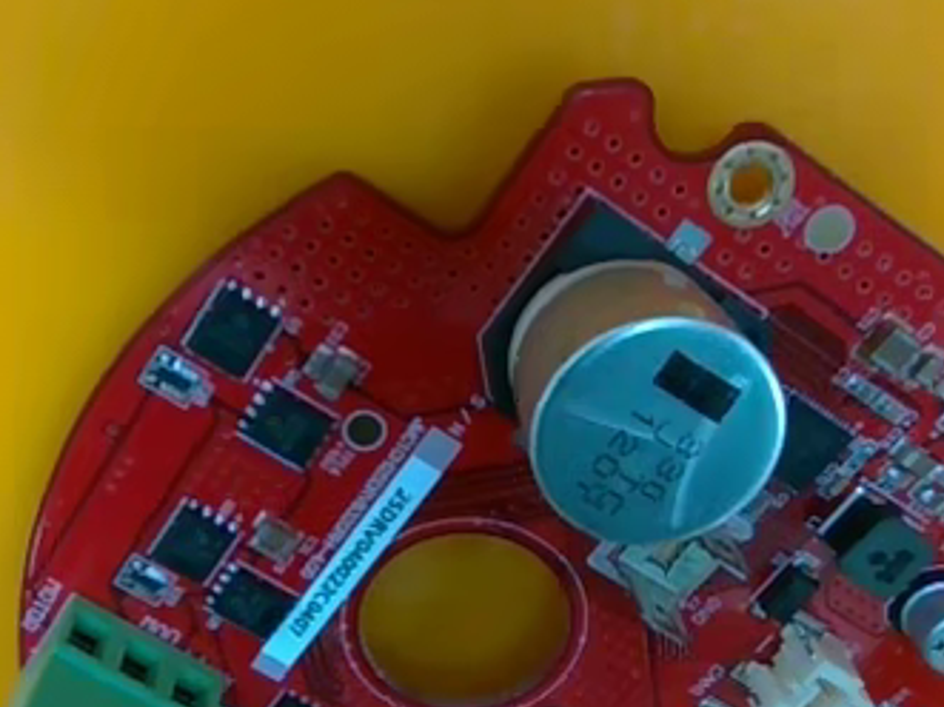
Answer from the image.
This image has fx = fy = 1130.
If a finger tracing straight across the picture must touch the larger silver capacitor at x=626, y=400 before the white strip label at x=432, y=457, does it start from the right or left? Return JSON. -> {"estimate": "right"}
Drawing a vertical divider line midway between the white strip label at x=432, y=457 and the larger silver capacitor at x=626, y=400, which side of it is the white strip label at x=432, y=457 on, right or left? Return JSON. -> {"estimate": "left"}
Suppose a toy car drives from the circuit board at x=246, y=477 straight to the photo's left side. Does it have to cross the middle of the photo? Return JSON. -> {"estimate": "no"}
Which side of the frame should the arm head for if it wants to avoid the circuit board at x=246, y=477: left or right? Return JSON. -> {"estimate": "right"}
